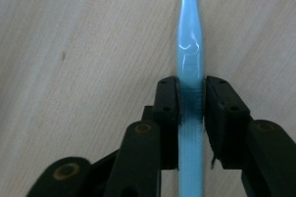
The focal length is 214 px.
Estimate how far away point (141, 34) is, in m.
0.11
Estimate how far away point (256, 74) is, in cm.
11.2
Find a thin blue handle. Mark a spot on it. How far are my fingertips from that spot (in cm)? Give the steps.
Where the fingertips would meet: pixel (192, 93), depth ≈ 11.4 cm
Thin blue handle: pixel (189, 50), depth ≈ 9.5 cm
Forward = object depth - fingertip depth = 9.5 - 11.4 = -1.9 cm
Right of the fingertips ≈ -0.3 cm
Down from the fingertips ≈ -2.0 cm
Distance = √(forward² + right² + down²) = √((-1.9)² + (-0.3)² + (-2.0)²) = 2.8 cm
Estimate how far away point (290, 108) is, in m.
0.12
